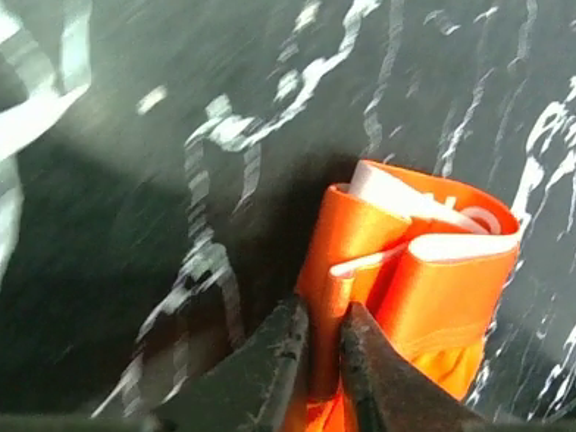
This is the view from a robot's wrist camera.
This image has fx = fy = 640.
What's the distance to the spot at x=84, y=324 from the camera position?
124 mm.
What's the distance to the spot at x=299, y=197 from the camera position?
151 mm.
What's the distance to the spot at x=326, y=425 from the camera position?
142 mm.
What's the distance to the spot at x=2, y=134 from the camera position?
99 mm.
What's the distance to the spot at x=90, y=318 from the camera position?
125 mm.
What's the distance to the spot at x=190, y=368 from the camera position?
150 mm.
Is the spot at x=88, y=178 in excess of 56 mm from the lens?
Yes.
